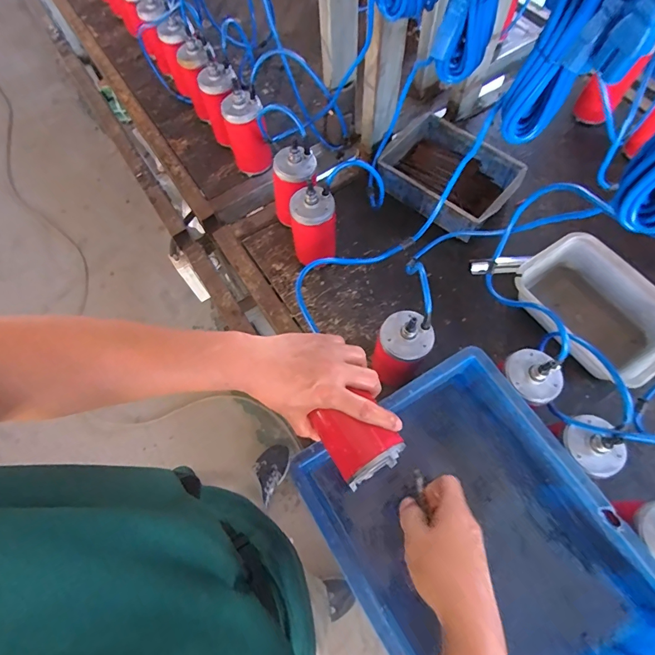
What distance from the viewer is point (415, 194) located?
0.766 meters

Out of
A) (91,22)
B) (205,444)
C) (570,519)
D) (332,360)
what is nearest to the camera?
(332,360)

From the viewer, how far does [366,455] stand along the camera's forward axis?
16.13 inches

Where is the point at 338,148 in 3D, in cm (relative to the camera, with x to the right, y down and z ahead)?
(2.5, -38.4, 84.9)

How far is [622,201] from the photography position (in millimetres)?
368

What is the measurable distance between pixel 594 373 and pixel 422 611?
45.0cm

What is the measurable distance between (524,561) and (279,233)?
26.33 inches

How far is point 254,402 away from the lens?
1.417 meters

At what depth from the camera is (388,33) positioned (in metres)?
0.600

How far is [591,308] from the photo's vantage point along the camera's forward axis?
2.344ft

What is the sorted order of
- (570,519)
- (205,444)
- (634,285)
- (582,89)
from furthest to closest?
(205,444) → (582,89) → (634,285) → (570,519)

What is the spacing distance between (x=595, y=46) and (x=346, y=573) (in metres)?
0.519

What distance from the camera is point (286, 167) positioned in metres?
0.671

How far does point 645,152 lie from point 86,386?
0.523 metres

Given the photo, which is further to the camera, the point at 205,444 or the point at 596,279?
the point at 205,444

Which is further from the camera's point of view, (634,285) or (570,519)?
(634,285)

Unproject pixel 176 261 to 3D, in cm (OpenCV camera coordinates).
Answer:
(-33.1, -14.5, 86.9)

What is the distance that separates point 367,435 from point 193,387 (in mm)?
184

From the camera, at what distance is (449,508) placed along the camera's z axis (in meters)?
0.392

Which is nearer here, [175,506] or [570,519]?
[175,506]

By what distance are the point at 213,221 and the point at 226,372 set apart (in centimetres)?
54.9

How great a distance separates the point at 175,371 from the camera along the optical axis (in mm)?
373

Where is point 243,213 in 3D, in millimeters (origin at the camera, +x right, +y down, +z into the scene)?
(-180, -244, 842)
